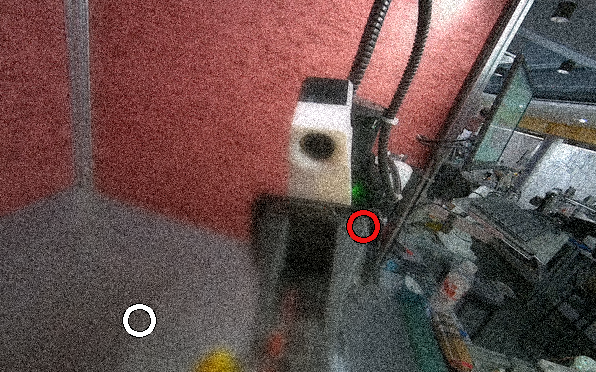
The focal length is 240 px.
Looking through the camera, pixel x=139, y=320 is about 485 mm away.
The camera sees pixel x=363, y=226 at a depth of 164 mm.
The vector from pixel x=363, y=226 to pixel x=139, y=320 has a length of 533 mm.
